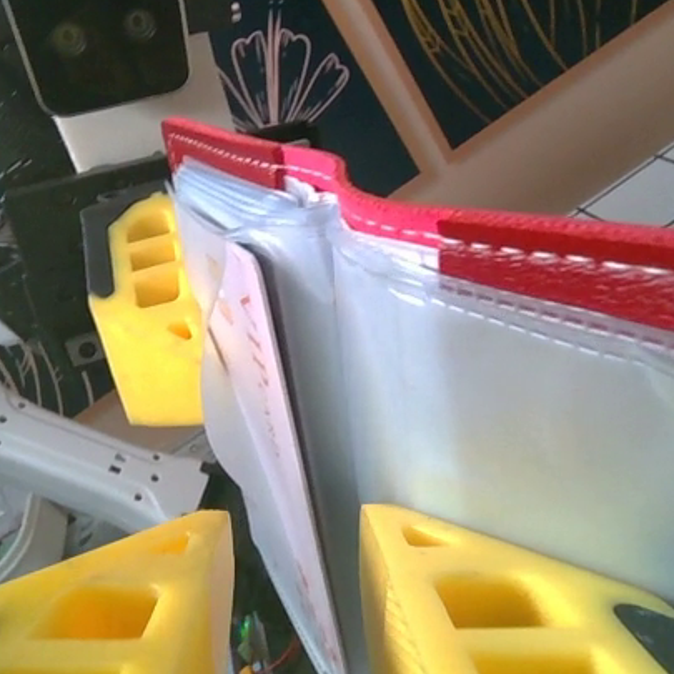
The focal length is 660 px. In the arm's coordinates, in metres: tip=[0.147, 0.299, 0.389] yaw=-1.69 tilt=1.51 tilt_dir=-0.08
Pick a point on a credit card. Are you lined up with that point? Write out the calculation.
Credit card: pixel (268, 443)
Going straight down, the gripper lands at: (304, 550)
Offset right in the picture: about -0.001 m
Offset up in the picture: about 0.016 m
Picture right, in the arm's axes = (cos(yaw), sin(yaw)) = (cos(-1.69), sin(-1.69)) = (-0.119, -0.993)
Picture up, in the arm's axes = (-sin(yaw), cos(yaw)) = (0.993, -0.119)
Move = offset right * picture right + offset up * picture up = -0.001 * (-0.119, -0.993) + 0.016 * (0.993, -0.119) = (0.016, -0.001) m
Target = tip + move = (0.147, 0.299) + (0.016, -0.001) = (0.163, 0.298) m
Length of the move = sqrt(0.016^2 + (-0.001)^2) = 0.016 m
Lined up (within 0.02 m)? 0.016 < 0.02, so yes
